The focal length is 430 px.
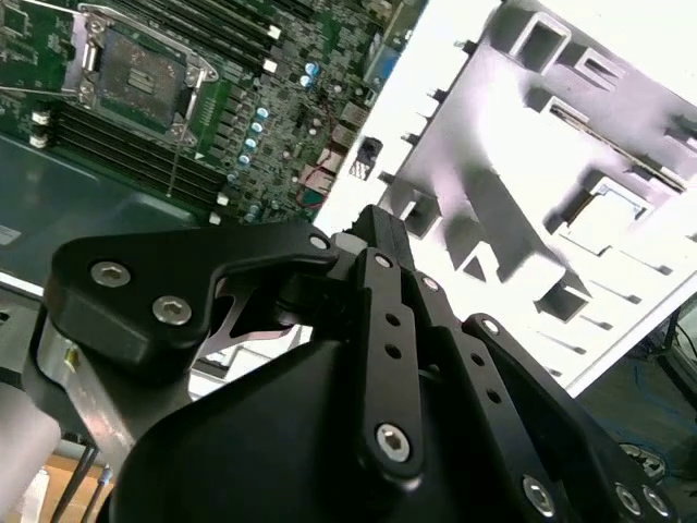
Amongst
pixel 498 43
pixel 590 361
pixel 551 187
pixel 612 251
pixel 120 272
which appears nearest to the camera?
pixel 120 272

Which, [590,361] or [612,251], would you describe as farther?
[590,361]

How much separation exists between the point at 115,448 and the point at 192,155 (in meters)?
0.324

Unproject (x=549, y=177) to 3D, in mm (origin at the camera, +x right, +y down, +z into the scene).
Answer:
(173, -69, 367)

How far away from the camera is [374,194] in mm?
389

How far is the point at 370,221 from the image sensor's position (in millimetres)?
154

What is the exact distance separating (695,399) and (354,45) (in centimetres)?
119.7

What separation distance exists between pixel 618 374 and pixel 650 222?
1.526 metres

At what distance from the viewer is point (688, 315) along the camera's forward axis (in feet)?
4.228

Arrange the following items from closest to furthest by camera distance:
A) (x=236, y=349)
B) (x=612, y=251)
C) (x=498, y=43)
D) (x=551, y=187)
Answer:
1. (x=236, y=349)
2. (x=498, y=43)
3. (x=551, y=187)
4. (x=612, y=251)

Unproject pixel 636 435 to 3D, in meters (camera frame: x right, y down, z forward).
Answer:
(1.236, 0.757, 1.820)

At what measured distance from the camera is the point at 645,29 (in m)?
0.311

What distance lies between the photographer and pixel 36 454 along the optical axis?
40.5 cm

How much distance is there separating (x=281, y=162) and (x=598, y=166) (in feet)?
0.874

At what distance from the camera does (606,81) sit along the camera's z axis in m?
0.305

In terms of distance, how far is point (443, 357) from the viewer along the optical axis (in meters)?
0.099

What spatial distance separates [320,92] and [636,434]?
213.5 cm

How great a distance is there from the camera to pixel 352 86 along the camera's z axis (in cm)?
32.2

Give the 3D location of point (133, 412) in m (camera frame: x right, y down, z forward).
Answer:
(-0.034, 0.025, 0.068)

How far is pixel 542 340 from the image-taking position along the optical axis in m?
0.471

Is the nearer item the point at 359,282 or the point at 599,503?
the point at 599,503

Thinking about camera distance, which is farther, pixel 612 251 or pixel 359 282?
pixel 612 251

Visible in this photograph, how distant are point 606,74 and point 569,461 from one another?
315 mm
